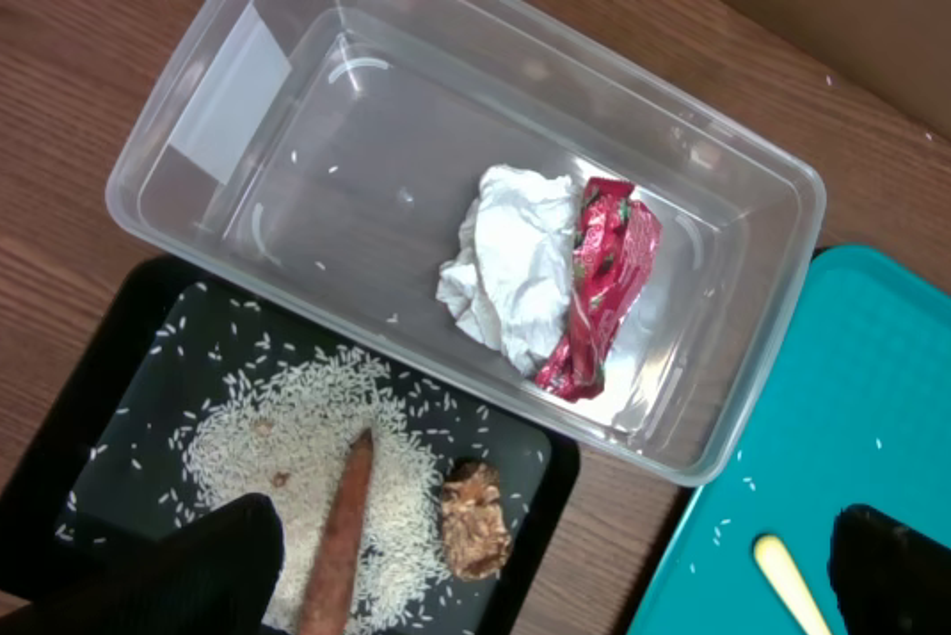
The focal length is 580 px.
How far are the gripper fingertips from the orange-brown carrot stick at column 326, row 610? Give it in cm. Answer in JSON. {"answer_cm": 29.7}
Relative to my gripper, is the yellow spoon at column 772, row 554 on the left or the right? Answer in JSON. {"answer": "right"}
Hand frame: the yellow spoon at column 772, row 554's up/down offset from the tool axis? Give it in cm. Answer in JSON. Use signs: + is up. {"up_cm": -24.1}
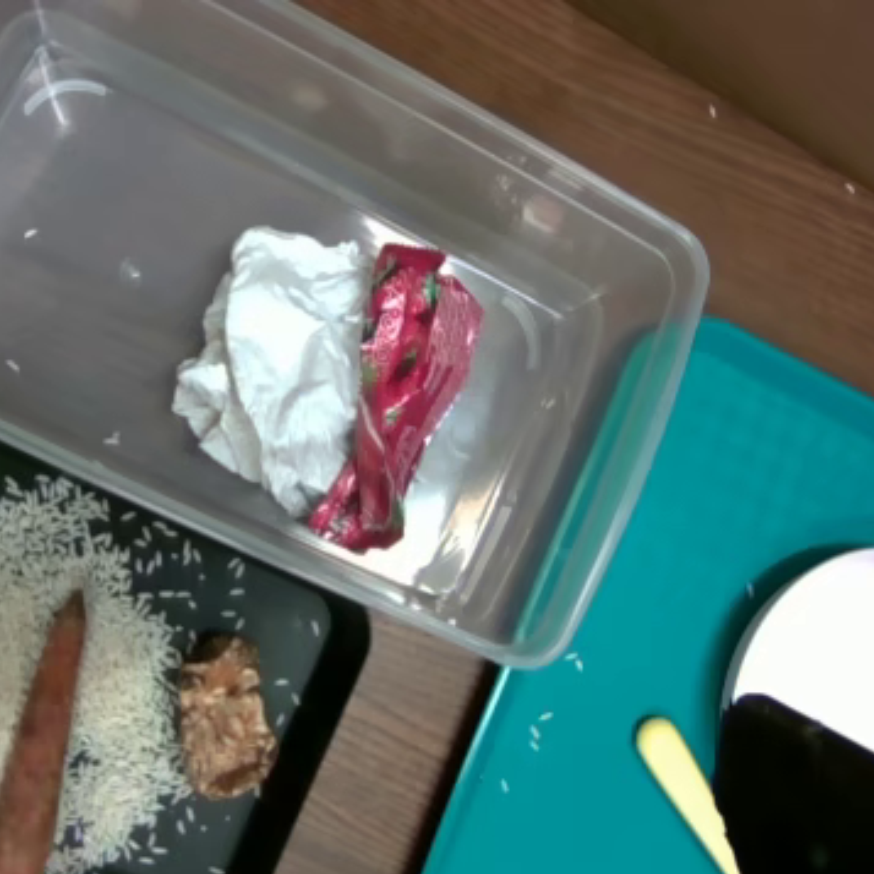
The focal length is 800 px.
How far are the gripper fingertips from the yellow spoon at column 662, row 745? Give it in cm. Answer in JSON. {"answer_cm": 35.6}
Relative to my gripper, is the orange-brown carrot stick at column 20, row 840 on the left or the right? Answer in JSON. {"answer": "left"}
Hand frame: the orange-brown carrot stick at column 20, row 840's up/down offset from the tool axis? Give it in cm. Answer in JSON. Count up as positive. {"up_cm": -22.0}
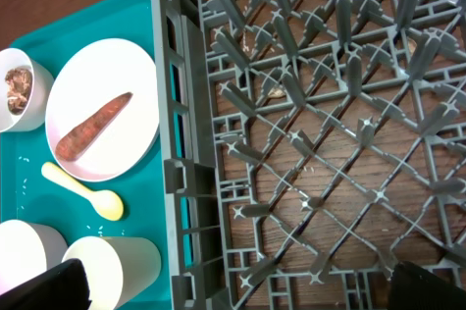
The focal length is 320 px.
How far are the gripper fingertips from the grey plastic rack at column 433, row 42? Give it in cm. Answer in JSON. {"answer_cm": 22.2}
Relative to my gripper, is the yellow spoon at column 104, row 199 on the left or the right? Answer in JSON. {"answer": "left"}
Hand frame: the white plate at column 108, row 70's up/down offset from the tool axis? Give it in cm. Answer in JSON. Count up as positive. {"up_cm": 0.6}
